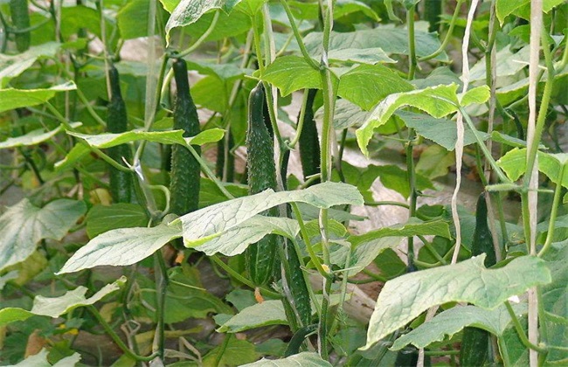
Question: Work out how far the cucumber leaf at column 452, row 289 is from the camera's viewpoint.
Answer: 50.5 in

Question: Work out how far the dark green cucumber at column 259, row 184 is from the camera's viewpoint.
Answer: 64.6 in

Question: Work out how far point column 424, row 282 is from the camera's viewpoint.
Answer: 51.7 in

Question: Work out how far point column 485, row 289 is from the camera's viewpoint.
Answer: 50.2 in

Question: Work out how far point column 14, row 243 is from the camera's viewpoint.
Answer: 84.7 in

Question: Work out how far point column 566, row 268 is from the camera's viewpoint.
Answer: 60.4 in

